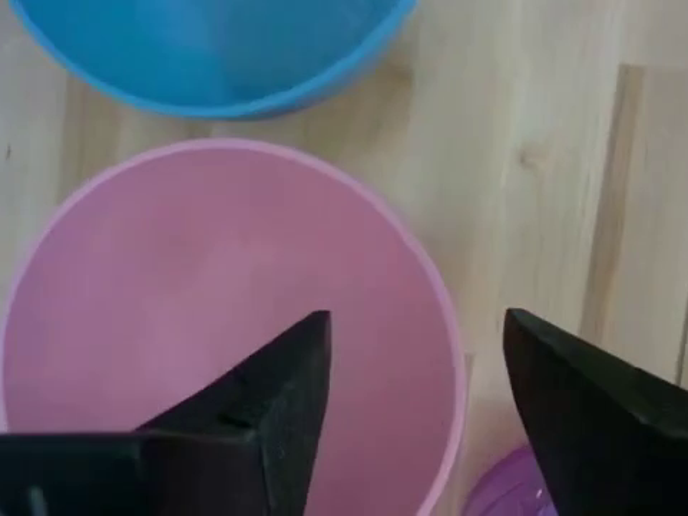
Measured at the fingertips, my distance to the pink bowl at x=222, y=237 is 5.0 inches.
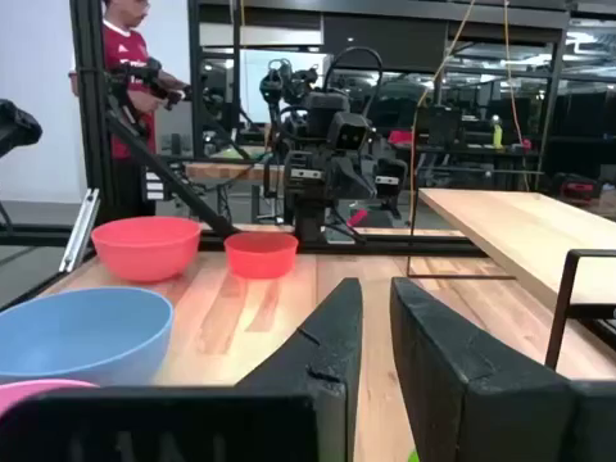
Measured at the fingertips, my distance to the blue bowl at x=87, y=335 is 16.1 inches.
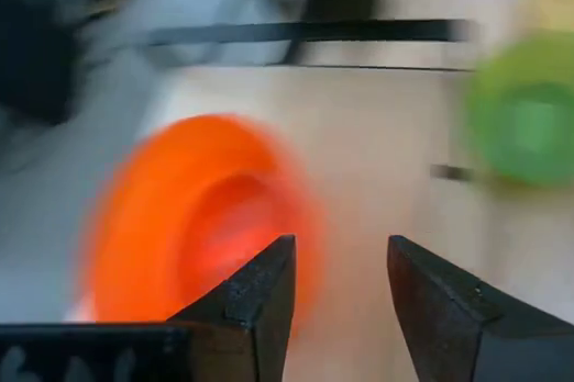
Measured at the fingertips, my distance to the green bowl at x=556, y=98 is 10.9 inches.
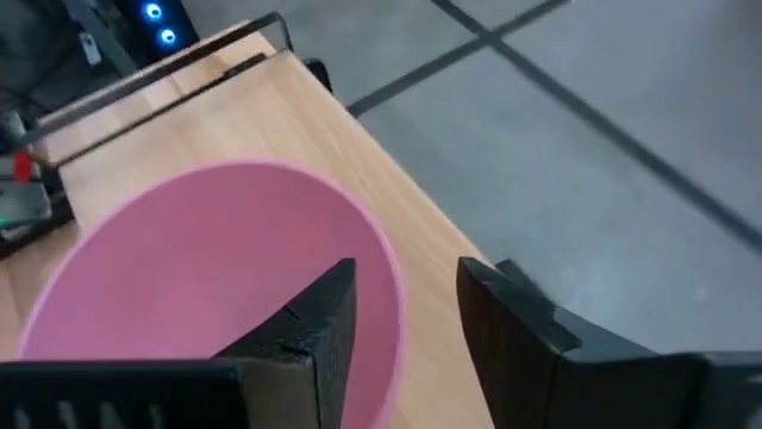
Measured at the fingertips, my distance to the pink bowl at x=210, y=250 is 5.8 inches.
